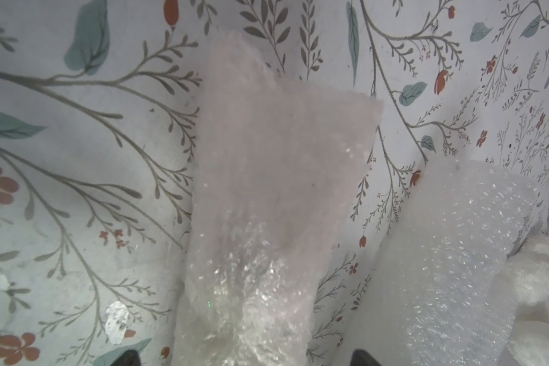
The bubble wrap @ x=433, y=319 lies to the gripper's right.
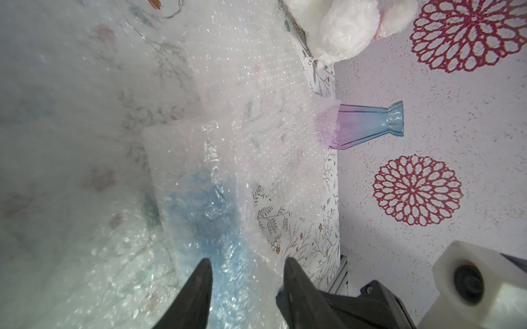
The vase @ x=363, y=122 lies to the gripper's right.
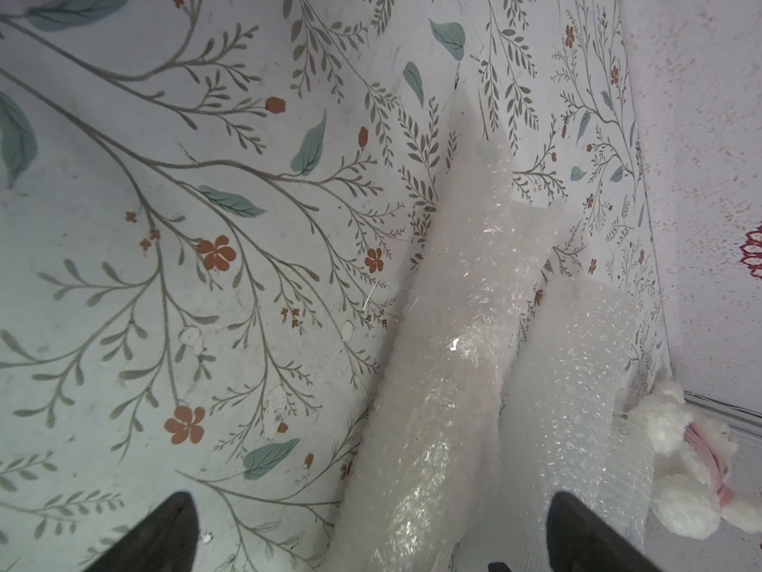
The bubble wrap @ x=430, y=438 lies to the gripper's right.
